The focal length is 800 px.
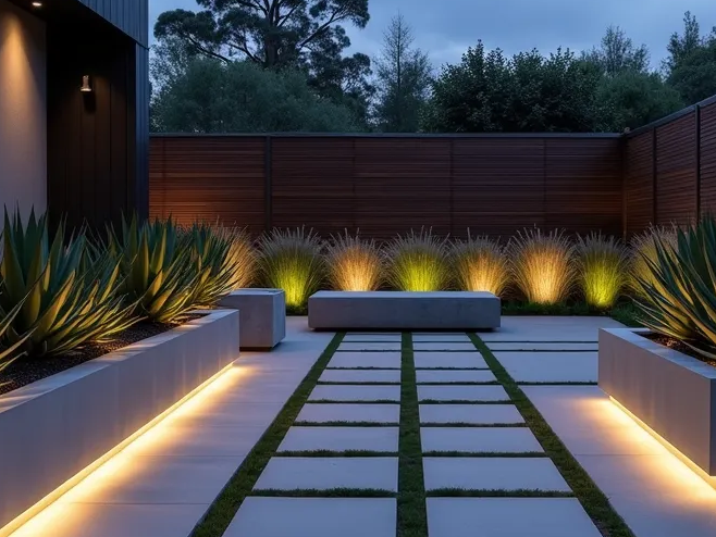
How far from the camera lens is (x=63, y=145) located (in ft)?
27.0

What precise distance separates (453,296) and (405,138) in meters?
3.87

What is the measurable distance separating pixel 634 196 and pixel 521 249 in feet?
7.27

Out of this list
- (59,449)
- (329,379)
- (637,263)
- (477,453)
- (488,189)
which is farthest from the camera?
(488,189)

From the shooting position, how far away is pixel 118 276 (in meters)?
4.98

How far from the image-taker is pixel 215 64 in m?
23.2

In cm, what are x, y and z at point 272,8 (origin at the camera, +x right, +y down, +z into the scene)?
(-305, -937, 2876)

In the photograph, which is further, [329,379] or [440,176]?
[440,176]

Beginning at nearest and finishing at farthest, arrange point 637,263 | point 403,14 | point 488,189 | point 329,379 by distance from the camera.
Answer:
1. point 329,379
2. point 637,263
3. point 488,189
4. point 403,14

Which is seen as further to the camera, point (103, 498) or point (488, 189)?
point (488, 189)

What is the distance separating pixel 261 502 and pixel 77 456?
76 cm

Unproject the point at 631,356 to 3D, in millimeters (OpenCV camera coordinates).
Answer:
(1478, 473, 4237)

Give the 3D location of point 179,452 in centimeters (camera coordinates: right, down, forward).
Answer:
(-81, 84, 373)

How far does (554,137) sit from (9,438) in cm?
1016

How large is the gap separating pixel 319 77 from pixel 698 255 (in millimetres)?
25392

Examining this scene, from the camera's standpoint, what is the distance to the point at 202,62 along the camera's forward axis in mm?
23296

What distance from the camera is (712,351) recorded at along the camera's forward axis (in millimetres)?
3645

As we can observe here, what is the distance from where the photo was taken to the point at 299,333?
8397 millimetres

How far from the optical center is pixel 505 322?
30.6 ft

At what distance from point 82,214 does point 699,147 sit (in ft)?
22.1

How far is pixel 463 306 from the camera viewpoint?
834cm

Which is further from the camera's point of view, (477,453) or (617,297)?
(617,297)

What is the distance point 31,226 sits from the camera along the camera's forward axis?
3.67 m
